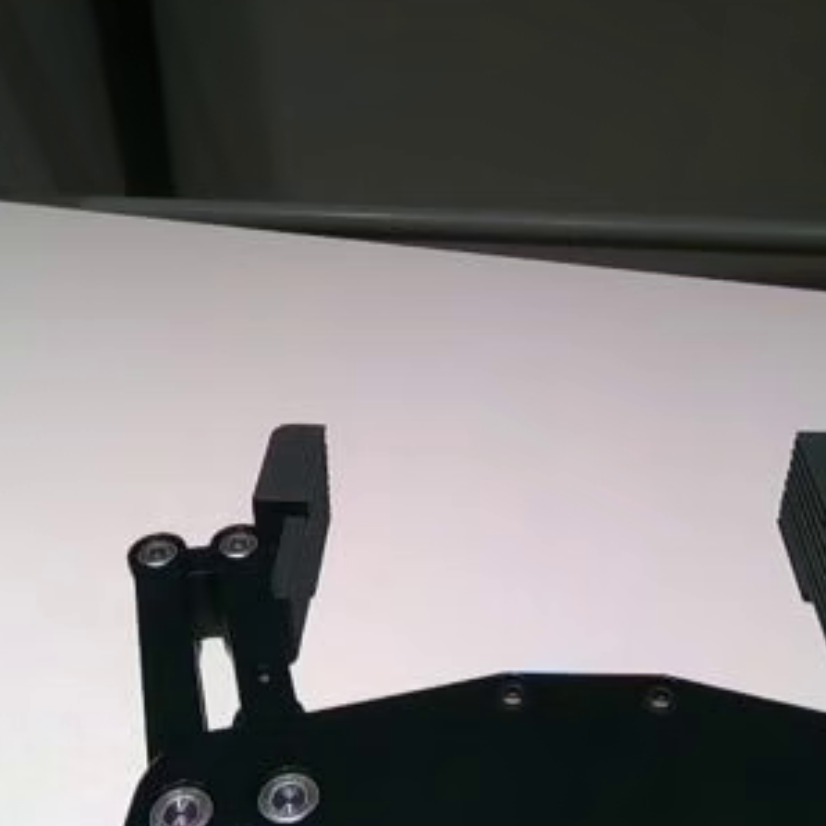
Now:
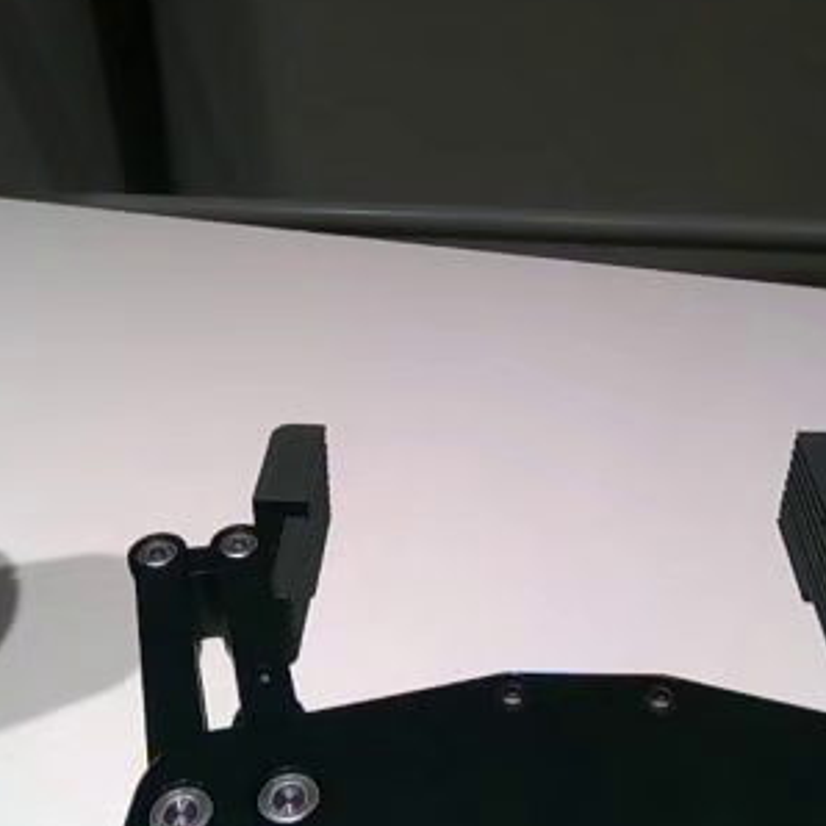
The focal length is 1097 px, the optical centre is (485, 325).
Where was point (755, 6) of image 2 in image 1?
[753, 10]
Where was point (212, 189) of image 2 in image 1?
[210, 193]
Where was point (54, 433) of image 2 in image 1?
[51, 434]
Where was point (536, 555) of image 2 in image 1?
[533, 555]
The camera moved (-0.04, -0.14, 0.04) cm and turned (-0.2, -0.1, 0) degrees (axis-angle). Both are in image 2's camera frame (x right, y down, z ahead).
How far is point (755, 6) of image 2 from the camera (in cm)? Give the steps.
Match in image 1: (753, 10)
Lens distortion: small
With the camera's turn undone = (753, 10) rotated by (0.2, 0.1, 0) degrees = (755, 6)
Disparity in x = 755 - 755 = 0 px, too small to triangulate
Depth ≈ 86.3 cm
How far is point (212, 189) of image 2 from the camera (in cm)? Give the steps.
Match in image 1: (210, 193)
Lens distortion: small
With the camera's turn undone = (210, 193) rotated by (0.2, 0.1, 0) degrees = (212, 189)
Disparity in x = 212 - 212 = 0 px, too small to triangulate
Depth ≈ 103.1 cm
